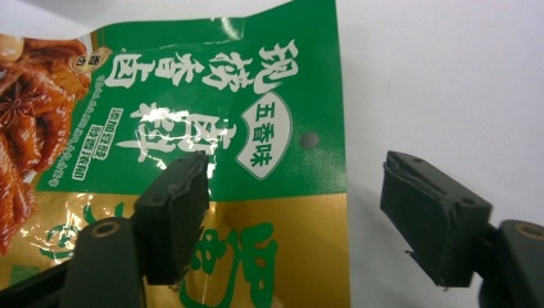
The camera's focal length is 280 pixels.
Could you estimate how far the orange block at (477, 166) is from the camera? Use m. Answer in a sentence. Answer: I don't see the orange block anywhere in the frame.
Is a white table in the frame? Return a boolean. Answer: True
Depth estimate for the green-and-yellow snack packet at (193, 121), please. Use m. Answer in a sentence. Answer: Relative to the camera, the green-and-yellow snack packet at (193, 121) sits at a depth of 0.131 m.
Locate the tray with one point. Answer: I can't see the tray here.
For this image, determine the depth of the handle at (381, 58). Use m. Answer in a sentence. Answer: I can't spot any handle.
